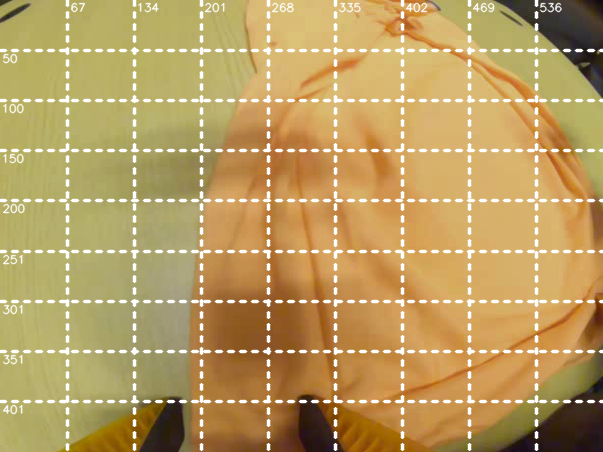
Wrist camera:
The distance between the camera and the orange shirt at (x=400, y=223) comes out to 15.4 cm.
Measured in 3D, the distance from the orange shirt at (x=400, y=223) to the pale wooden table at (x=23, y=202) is 19.8 cm.
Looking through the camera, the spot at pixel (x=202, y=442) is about 10.9 cm away.
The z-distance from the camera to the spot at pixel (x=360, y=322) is 13.6 cm.
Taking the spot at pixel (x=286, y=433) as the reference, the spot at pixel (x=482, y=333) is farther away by 3.0 cm.
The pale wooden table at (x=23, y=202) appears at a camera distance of 12.1 cm.
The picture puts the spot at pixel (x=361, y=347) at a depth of 13.3 cm.
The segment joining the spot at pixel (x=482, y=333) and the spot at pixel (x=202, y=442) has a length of 16.0 cm.
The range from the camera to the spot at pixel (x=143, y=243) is 13.0 cm.
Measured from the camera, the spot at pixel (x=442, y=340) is 14.2 cm away.
